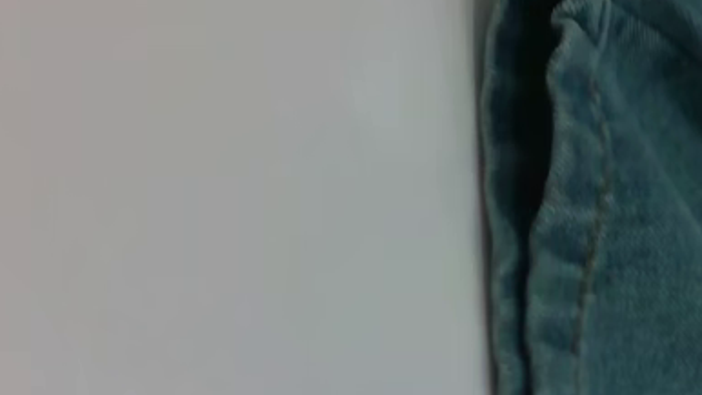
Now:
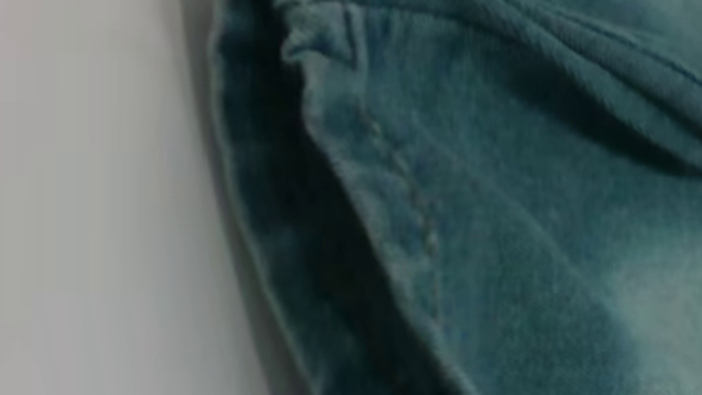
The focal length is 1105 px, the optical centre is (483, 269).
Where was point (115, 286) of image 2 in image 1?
[420, 193]
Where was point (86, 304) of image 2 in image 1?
[402, 201]
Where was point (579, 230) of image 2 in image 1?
out of view
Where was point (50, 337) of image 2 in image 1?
[378, 217]
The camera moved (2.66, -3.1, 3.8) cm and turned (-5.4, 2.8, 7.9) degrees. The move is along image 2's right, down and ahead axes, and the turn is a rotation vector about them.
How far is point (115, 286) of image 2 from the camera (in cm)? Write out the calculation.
Match in image 1: (420, 193)
Lens distortion: small
With the camera's turn undone = (420, 193) rotated by (5.4, -2.8, -7.9) degrees = (348, 100)
Disparity in x = 348 - 115 = 233 px
Pixels from centre = 348 - 483 = -135 px
Depth = (focal length · move right - pixels from centre · move ahead) / disparity = (1105 · 2.66 - (-135) · 3.8) / 233 = (2939.3 - (-513)) / 233 = 3452.3 / 233 = 14.8 cm
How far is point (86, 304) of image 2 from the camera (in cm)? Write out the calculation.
Match in image 1: (402, 201)
Lens distortion: small
With the camera's turn undone = (402, 201) rotated by (5.4, -2.8, -7.9) degrees = (331, 111)
Disparity in x = 331 - 86 = 245 px
Pixels from centre = 331 - 483 = -152 px
Depth = (focal length · move right - pixels from centre · move ahead) / disparity = (1105 · 2.66 - (-152) · 3.8) / 245 = (2939.3 - (-577.6)) / 245 = 3516.9 / 245 = 14.4 cm
